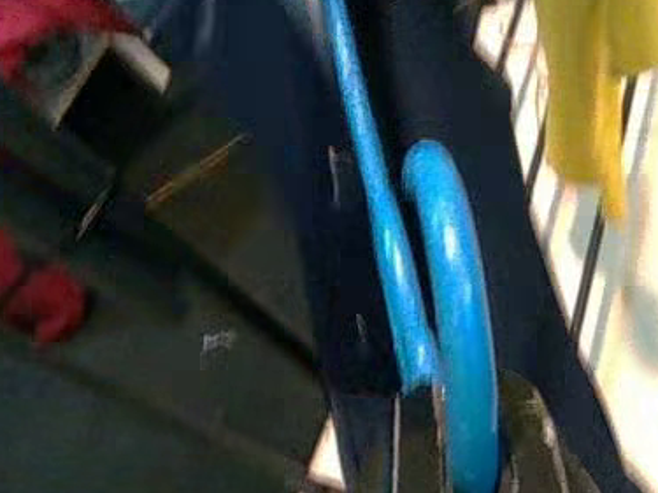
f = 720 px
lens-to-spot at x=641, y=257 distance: 97.3 cm
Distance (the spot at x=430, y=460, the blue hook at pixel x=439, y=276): 2.3 cm
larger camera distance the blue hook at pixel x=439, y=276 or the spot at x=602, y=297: The spot at x=602, y=297
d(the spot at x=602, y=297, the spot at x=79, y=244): 87.8 cm
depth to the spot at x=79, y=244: 23.0 cm
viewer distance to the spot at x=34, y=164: 21.8 cm
